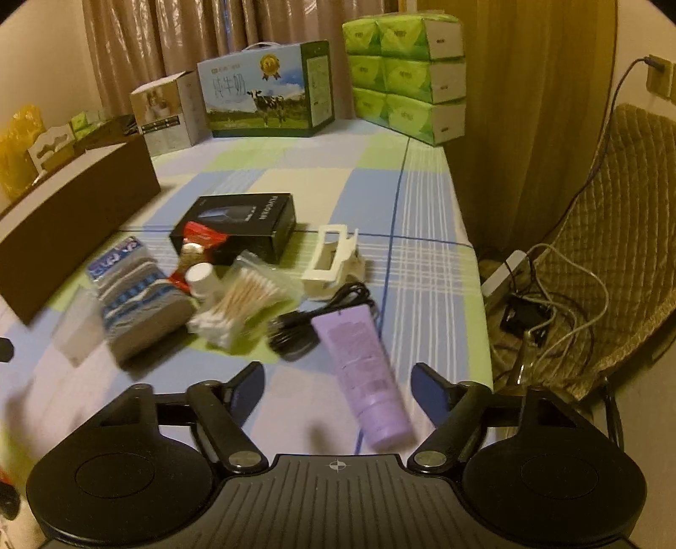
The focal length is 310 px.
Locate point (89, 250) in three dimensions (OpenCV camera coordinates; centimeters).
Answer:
(-38.4, -6.2, 37.1)

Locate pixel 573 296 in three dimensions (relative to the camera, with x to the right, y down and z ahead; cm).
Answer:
(56.3, 1.2, 60.6)

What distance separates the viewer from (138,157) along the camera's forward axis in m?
0.413

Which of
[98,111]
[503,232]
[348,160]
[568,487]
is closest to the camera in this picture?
[568,487]

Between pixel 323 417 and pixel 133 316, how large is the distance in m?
0.195

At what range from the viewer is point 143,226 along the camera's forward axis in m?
0.412

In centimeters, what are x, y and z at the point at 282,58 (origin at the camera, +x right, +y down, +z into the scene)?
(-10.7, -43.9, 47.2)

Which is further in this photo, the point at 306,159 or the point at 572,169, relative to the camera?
the point at 572,169

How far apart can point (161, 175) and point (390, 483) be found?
679mm

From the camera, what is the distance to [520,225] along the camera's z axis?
2.537 ft

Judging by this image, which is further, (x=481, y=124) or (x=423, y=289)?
(x=481, y=124)

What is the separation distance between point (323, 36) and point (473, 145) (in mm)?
959

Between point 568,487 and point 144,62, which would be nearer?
point 568,487

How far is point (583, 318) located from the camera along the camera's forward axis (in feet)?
1.826

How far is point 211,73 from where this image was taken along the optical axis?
1.744ft

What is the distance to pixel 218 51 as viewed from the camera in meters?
1.109

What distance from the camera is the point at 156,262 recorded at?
0.342 metres

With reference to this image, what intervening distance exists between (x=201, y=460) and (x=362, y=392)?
0.495 ft

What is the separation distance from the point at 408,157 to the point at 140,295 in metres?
0.448

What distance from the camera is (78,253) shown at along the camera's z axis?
0.353 m

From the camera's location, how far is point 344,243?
30.0 centimetres

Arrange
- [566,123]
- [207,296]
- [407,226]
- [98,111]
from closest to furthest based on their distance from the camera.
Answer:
[207,296] < [407,226] < [566,123] < [98,111]

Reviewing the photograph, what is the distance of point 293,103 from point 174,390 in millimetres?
551
